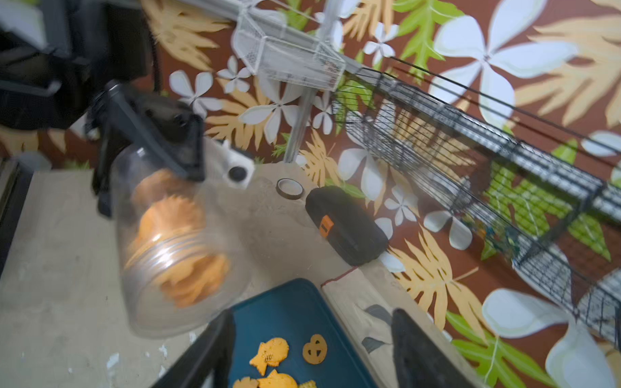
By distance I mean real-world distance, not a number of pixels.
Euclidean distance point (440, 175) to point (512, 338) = 32.5 cm.
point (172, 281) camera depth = 12.1 cm.
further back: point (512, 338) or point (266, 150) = Point (266, 150).
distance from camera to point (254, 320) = 41.7 cm.
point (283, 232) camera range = 61.1 cm.
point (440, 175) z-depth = 48.9 cm.
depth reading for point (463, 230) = 49.7 cm.
